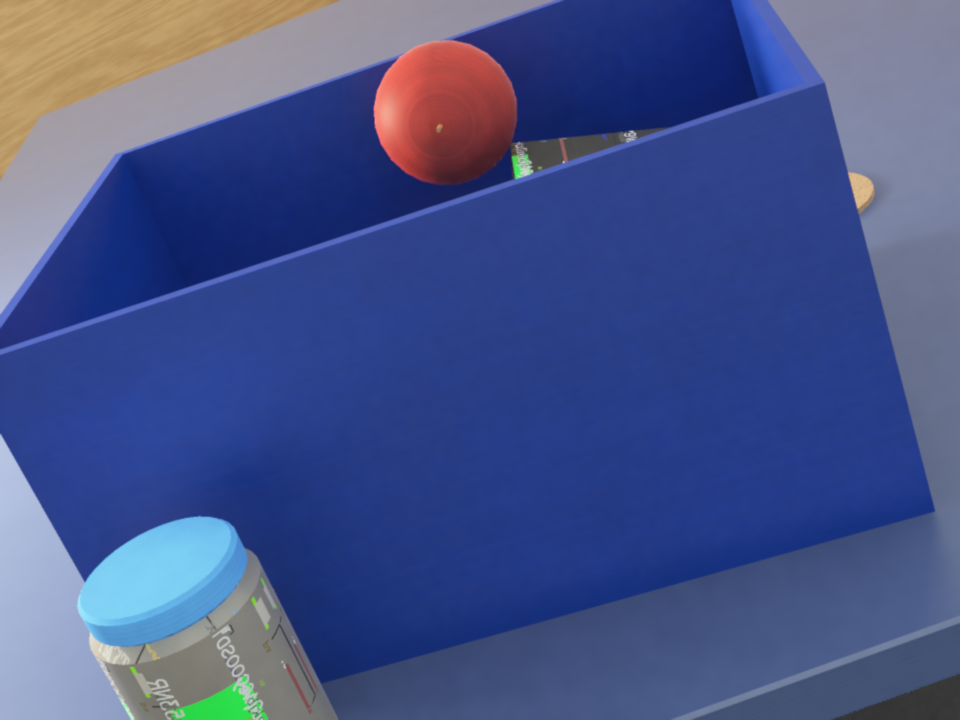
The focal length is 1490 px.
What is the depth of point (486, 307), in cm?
66.1
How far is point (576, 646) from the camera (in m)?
0.710
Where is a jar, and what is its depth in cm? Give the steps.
Pixel: (197, 630)
Opposite edges: (115, 689), (281, 606)
Apparent size = √((281 - 115)² + (689 - 606)²) = 186 px
Real size ≈ 7.7 cm
Distance = focal length × real size / apparent size = 1490 × 7.7 / 186 = 61.7 cm
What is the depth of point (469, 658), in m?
0.731
